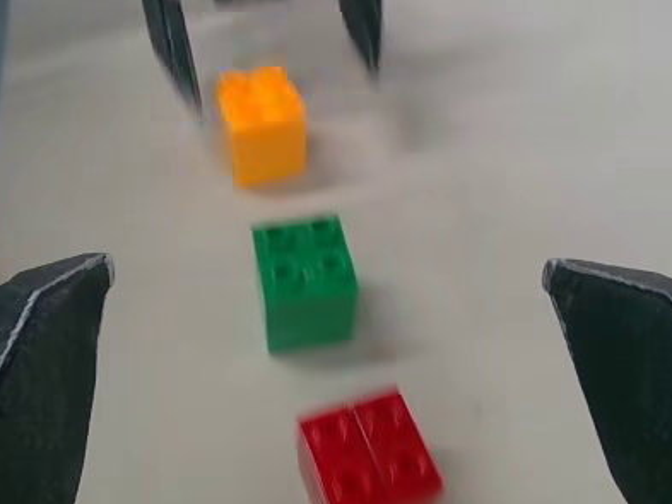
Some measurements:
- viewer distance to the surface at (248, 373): 23.9 cm.
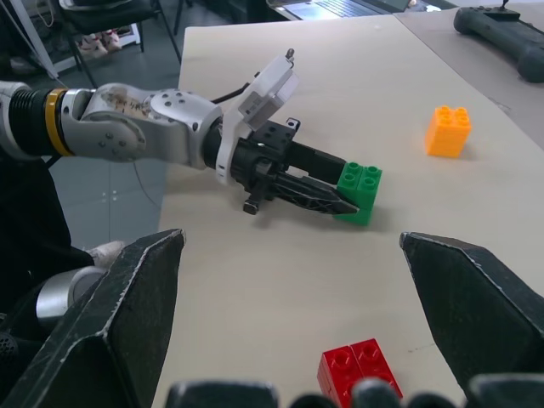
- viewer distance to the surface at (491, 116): 39.3 cm.
